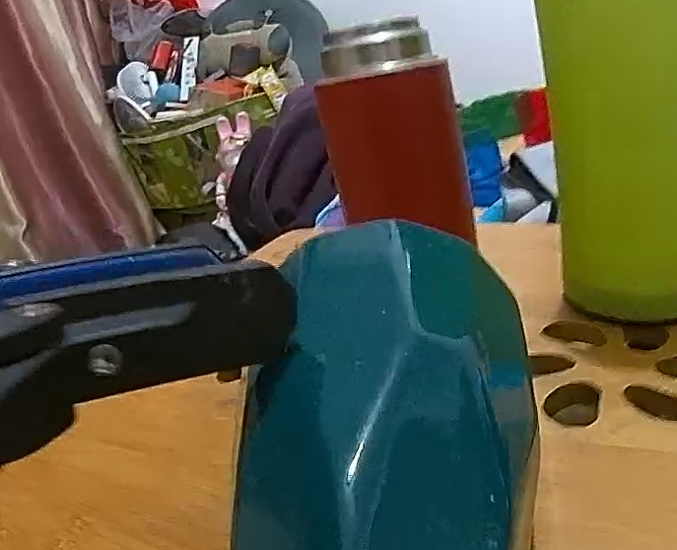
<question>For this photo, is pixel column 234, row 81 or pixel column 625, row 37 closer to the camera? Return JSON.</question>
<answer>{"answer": "pixel column 625, row 37"}</answer>
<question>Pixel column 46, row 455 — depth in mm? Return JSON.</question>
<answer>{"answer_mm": 234}</answer>
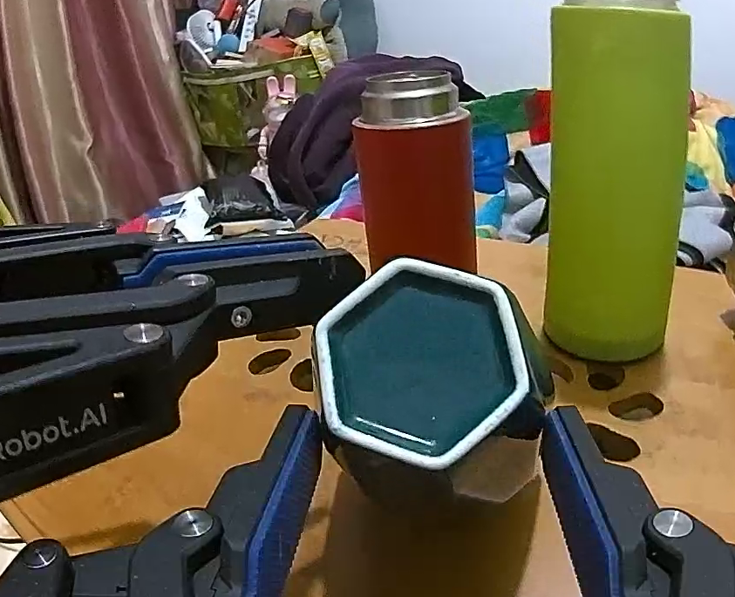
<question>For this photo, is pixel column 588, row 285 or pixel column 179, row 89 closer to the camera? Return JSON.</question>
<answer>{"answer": "pixel column 588, row 285"}</answer>
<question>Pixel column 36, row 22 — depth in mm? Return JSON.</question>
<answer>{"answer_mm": 1410}</answer>
